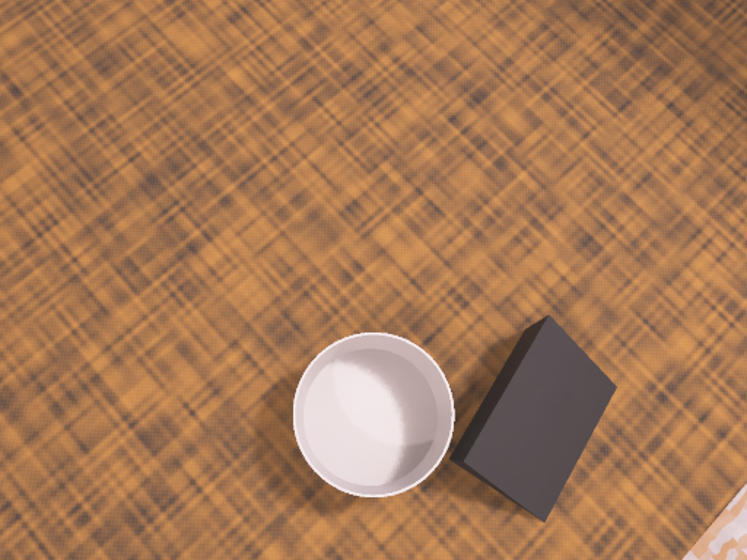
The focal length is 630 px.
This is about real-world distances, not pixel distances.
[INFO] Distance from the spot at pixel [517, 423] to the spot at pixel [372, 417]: 72 mm
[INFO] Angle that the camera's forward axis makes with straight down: 15°
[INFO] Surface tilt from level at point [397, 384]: 0°
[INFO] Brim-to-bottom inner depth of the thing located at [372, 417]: 35 mm
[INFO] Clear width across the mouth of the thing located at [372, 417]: 71 mm
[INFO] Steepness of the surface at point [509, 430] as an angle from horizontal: 36°
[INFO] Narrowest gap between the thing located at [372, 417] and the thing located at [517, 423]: 9 mm
